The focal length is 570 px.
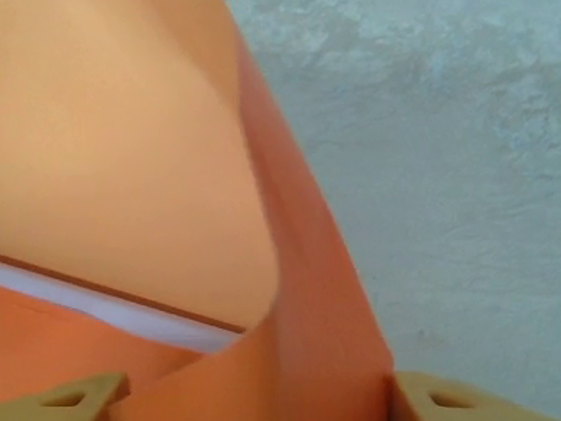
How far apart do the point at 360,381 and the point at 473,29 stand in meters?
0.279

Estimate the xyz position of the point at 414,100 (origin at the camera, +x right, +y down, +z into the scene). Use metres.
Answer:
(0.071, -0.059, 0.306)

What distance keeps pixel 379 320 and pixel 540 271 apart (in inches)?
2.79

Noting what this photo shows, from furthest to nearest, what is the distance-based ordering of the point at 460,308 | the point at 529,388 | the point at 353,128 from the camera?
the point at 353,128 > the point at 460,308 > the point at 529,388

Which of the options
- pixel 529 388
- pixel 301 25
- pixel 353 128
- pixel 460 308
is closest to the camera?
pixel 529 388

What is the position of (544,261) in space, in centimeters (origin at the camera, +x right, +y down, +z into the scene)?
(11.3, 2.2, 24.9)

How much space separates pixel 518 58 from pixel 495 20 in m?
0.031

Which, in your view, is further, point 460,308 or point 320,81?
point 320,81

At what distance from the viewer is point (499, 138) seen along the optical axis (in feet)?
0.930

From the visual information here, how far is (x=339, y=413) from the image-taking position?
87 mm

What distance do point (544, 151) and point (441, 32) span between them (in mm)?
95

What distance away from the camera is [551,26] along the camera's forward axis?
0.312 metres

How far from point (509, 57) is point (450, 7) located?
51 millimetres

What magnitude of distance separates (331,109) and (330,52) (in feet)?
0.143

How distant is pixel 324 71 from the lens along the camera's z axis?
0.329 meters

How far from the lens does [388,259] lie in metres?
0.263

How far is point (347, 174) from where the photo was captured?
0.953 ft

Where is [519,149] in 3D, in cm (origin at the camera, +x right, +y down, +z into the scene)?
(11.5, -2.9, 27.8)

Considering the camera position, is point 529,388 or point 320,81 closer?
point 529,388

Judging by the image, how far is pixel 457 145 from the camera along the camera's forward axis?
0.286 metres

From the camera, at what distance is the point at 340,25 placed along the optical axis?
0.346 metres

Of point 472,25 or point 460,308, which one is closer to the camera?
point 460,308

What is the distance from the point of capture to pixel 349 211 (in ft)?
0.915
